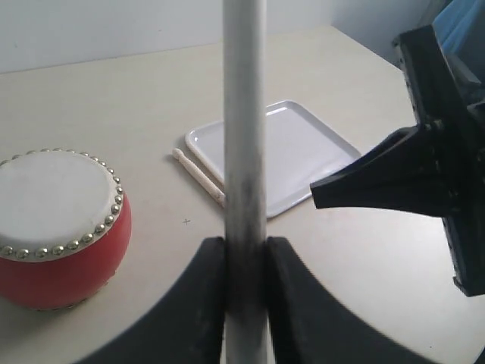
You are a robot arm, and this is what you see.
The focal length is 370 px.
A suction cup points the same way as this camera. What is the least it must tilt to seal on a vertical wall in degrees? 44°.
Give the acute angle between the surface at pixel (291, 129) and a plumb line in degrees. 89°.
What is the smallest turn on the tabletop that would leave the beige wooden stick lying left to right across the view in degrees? 46°.
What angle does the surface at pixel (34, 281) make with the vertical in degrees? 9°.
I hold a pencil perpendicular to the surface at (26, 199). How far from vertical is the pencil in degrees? 0°.
